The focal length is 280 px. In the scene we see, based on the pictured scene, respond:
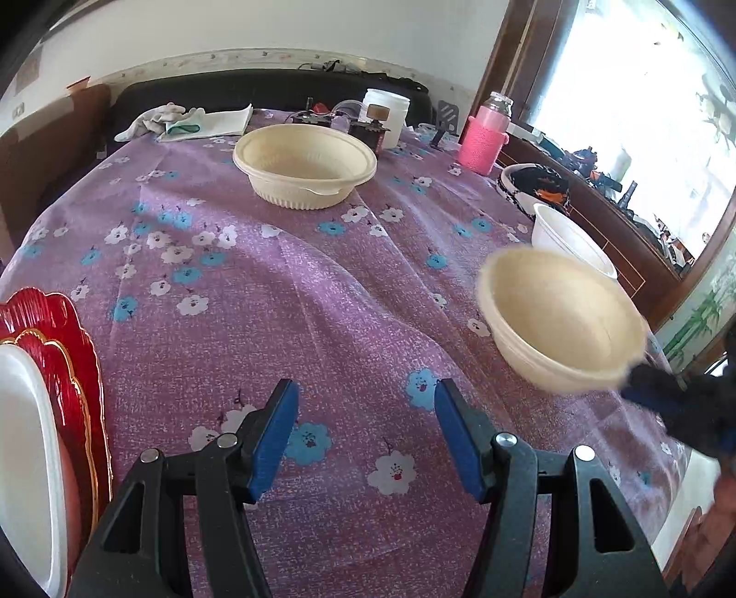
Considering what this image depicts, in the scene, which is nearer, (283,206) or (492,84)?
(283,206)

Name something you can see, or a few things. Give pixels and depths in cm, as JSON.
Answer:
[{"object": "purple flowered cloth", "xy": [295, 285], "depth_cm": 19.2}]

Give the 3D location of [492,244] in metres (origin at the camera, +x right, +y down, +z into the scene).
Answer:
(0.150, -0.078, 0.310)

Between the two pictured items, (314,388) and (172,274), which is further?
(172,274)

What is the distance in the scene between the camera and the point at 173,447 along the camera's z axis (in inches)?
4.03

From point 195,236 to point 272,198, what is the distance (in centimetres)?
8.1

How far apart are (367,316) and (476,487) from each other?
12.0 centimetres

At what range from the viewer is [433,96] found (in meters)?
1.425

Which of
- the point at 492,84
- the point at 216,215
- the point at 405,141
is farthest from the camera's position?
the point at 492,84

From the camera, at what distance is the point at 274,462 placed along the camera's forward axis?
0.080 meters

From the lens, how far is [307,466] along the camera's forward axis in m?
0.118

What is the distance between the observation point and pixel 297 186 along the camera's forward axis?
21.2cm

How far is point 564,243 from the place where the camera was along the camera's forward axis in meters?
0.266

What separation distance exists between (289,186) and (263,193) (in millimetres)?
40

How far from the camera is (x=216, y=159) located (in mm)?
313

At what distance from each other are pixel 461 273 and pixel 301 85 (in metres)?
1.441

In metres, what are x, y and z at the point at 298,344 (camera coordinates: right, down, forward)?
(-0.040, 0.020, 0.163)

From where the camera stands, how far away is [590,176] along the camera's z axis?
79.2cm
